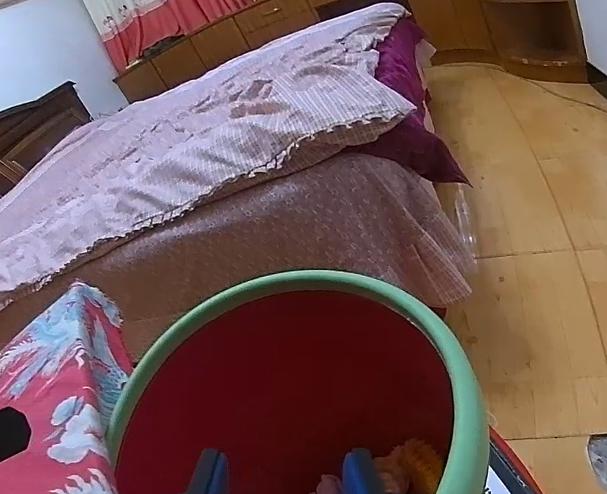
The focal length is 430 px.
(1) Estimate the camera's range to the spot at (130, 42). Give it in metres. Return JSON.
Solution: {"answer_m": 3.037}
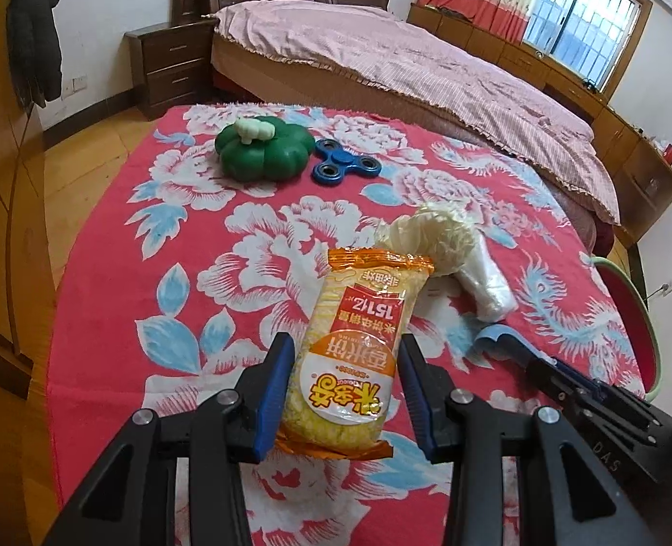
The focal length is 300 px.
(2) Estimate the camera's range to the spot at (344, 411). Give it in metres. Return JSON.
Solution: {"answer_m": 0.096}
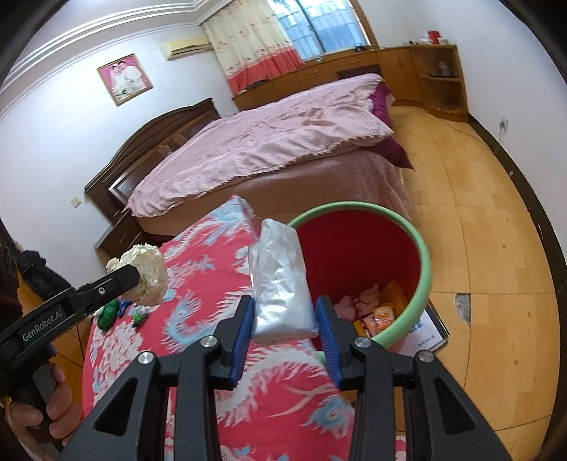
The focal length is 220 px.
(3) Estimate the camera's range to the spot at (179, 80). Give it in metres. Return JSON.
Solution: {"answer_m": 2.020}
